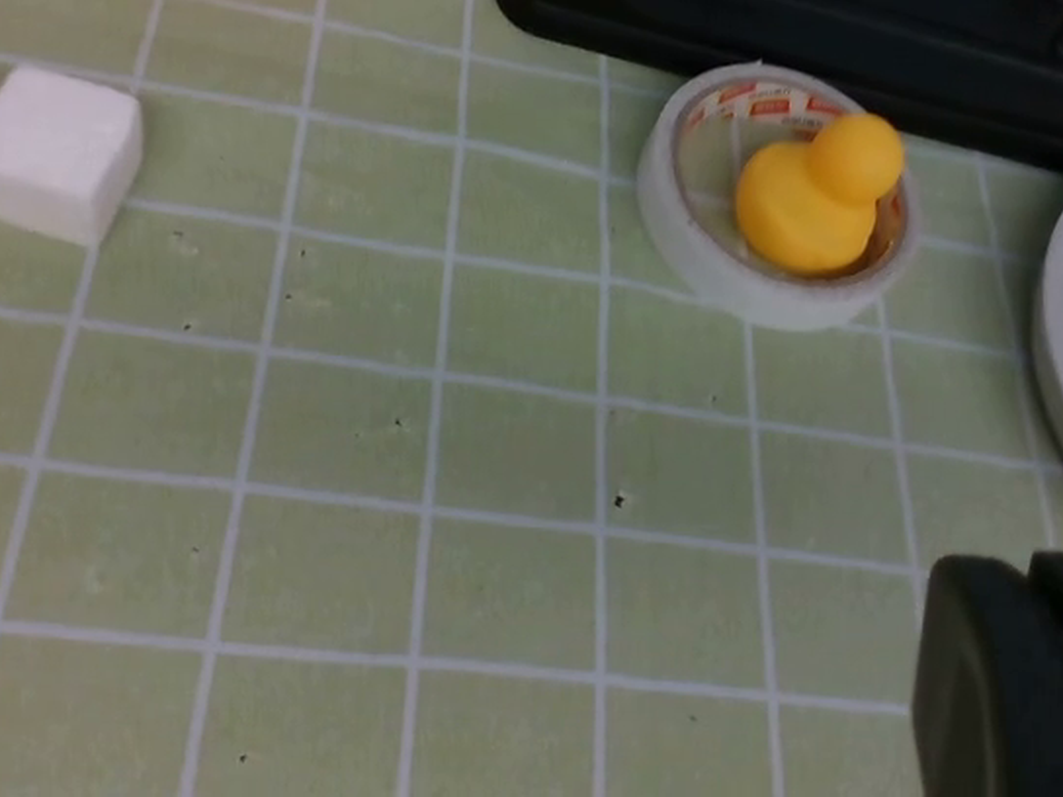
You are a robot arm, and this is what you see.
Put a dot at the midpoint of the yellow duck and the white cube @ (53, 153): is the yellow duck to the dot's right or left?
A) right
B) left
A
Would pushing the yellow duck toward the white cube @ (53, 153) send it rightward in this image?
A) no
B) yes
A
